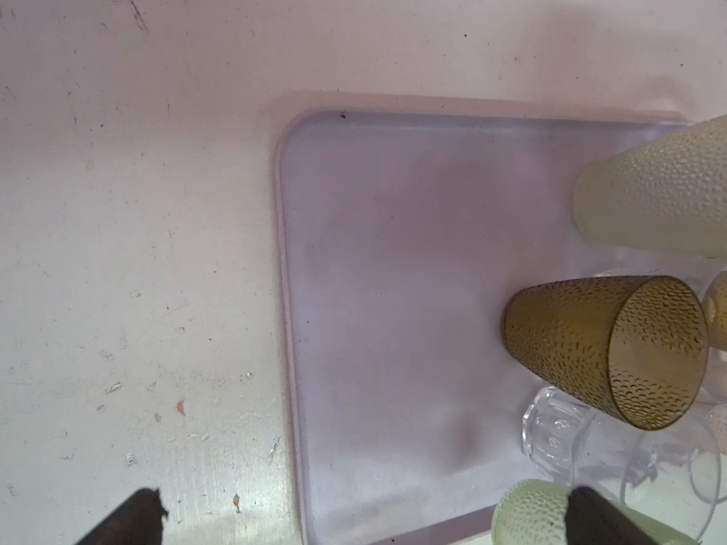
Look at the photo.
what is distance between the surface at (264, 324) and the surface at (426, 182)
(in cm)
Approximately 13.4 cm
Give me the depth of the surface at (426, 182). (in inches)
Approximately 10.8 in
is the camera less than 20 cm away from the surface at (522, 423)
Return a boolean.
False
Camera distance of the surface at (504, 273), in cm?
Approximately 29.8 cm
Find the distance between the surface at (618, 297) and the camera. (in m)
Approximately 0.218 m
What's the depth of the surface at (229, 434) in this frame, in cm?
Approximately 23.9 cm
